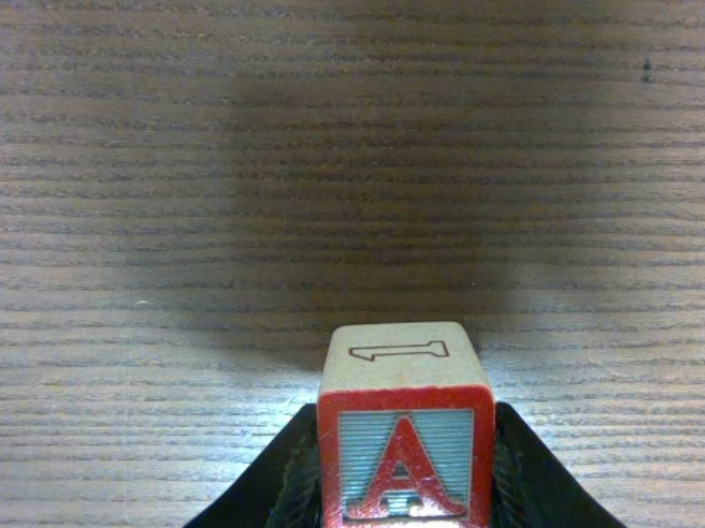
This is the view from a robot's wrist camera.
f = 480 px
Report the point-to-point distance between the surface at [34, 258] and the surface at [201, 40]. Answer in millimeters. Digits only.
58
More than 200 millimeters between the camera and the surface at [201, 40]? Return a boolean.
False
What's the length of the vector from the surface at [22, 404] to the surface at [563, 267]? Answer in millimeters. Digits only.
126
What's the range from the camera to the surface at [384, 166]? Answer in millimeters. Digits only.
99
Could you estimate how far the surface at [34, 258] is from the camera? Answer in millimeters. Digits only.
107
